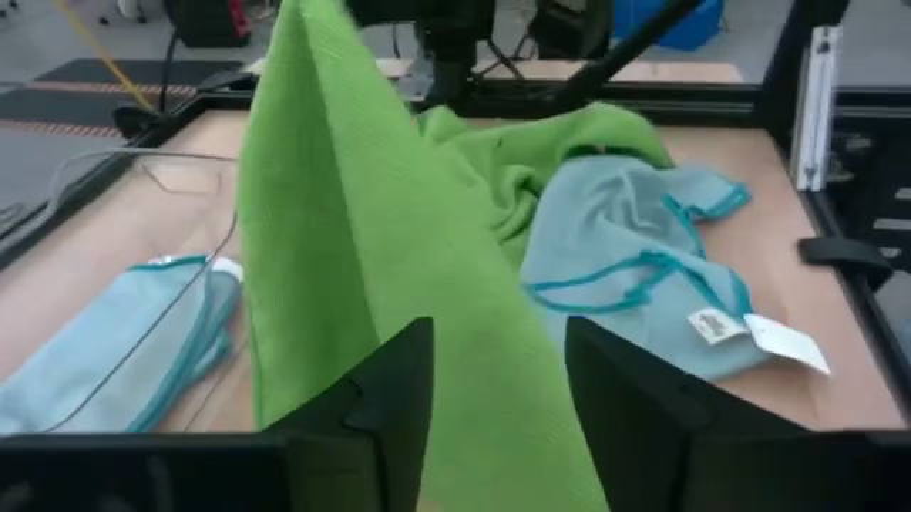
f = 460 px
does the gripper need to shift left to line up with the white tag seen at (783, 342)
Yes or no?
no

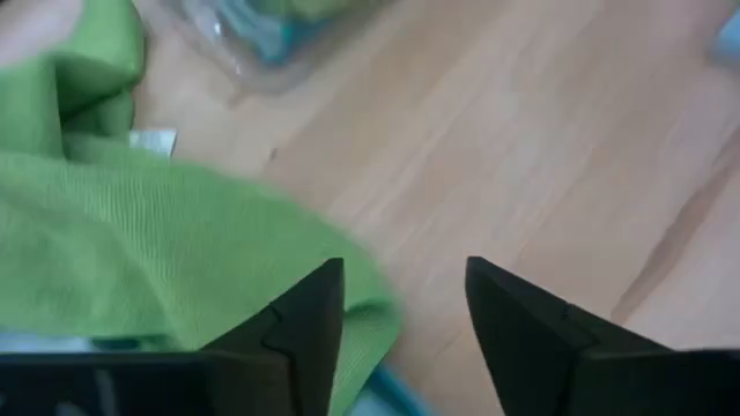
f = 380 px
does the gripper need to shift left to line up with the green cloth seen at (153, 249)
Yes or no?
yes

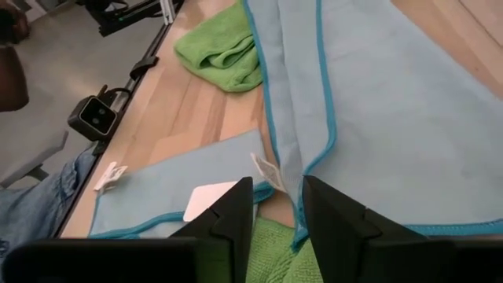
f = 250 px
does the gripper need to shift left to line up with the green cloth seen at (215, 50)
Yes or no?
yes

